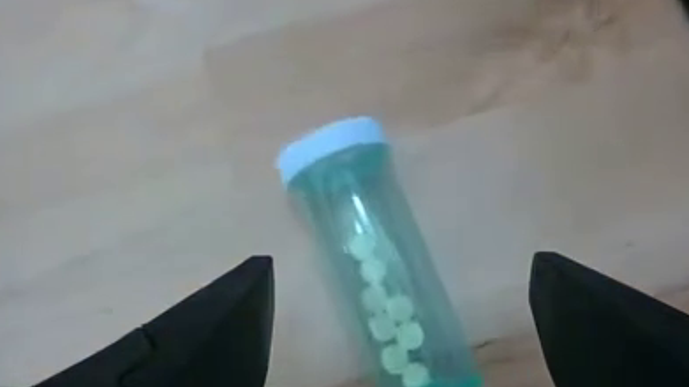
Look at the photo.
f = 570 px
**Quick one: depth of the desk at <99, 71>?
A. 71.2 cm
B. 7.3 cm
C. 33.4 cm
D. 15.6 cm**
D

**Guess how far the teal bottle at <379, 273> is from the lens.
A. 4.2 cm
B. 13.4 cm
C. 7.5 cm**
B

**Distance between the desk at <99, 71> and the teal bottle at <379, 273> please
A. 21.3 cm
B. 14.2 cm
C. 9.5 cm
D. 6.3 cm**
C

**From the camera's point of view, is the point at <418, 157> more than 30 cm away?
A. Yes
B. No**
B

